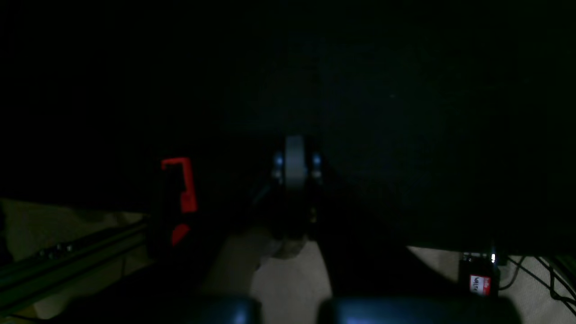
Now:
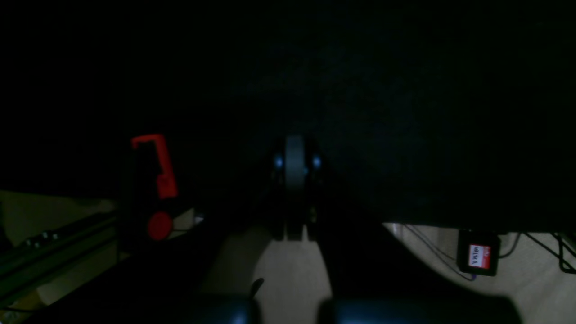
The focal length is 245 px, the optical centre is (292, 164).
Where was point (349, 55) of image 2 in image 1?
[347, 101]
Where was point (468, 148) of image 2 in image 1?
[441, 178]
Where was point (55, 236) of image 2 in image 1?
[69, 247]
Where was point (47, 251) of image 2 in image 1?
[61, 262]
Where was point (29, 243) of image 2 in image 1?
[42, 253]
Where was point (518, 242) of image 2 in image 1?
[517, 273]
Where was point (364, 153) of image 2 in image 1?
[358, 179]
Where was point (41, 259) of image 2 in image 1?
[54, 269]
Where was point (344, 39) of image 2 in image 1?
[343, 90]
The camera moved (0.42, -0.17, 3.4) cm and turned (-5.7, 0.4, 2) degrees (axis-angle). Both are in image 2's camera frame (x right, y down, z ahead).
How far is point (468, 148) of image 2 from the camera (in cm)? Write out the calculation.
In image 1: (441, 178)
Lens distortion: small
Without the rotation = (441, 178) rotated by (5.7, -0.4, -2) degrees = (439, 148)
Disparity in x = 439 − 468 = -29 px
Pixels from centre = 439 − 292 = 147 px
Depth = (focal length × move right − pixels from centre × move ahead) / disparity = (245 × 0.42 − 147 × 3.4) / (-29) = (102.9 − 499.8) / (-29) = -396.9 / (-29) = 13.7 cm
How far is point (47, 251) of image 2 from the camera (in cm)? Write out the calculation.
In image 1: (61, 262)
Lens distortion: small
Without the rotation = (61, 262) rotated by (5.7, -0.4, -2) degrees = (69, 243)
Disparity in x = 69 − 47 = 22 px
Pixels from centre = 69 − 292 = -223 px
Depth = (focal length × move right − pixels from centre × move ahead) / disparity = (245 × 0.42 − (-223) × 3.4) / 22 = (102.9 − (-758.2)) / 22 = 861.1 / 22 = 39.1 cm
